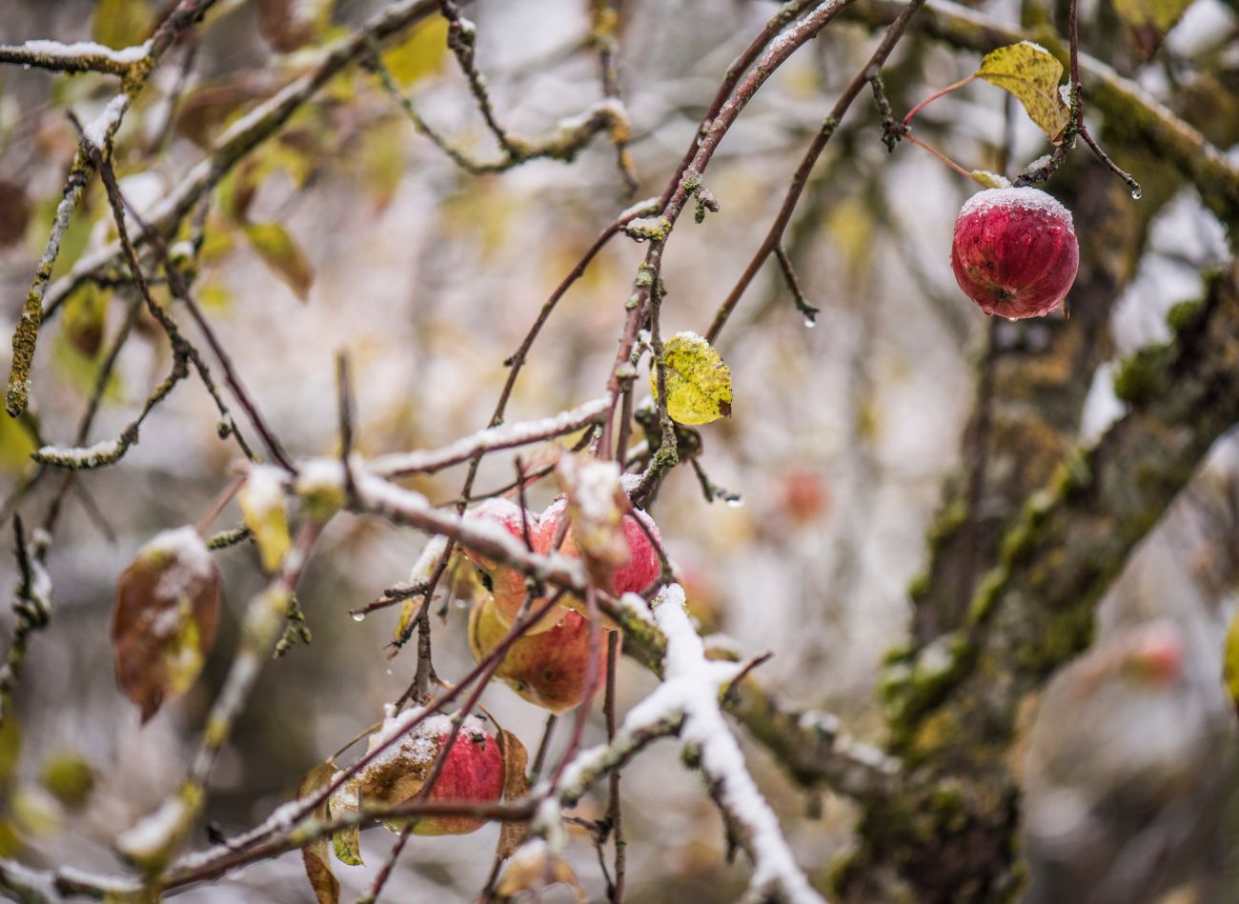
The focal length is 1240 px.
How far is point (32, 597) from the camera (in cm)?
74.4
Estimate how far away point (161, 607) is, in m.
0.506
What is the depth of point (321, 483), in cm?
45.7
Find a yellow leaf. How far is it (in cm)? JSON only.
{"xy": [265, 514], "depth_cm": 48.1}
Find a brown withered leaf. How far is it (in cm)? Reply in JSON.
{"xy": [164, 619], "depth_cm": 50.6}
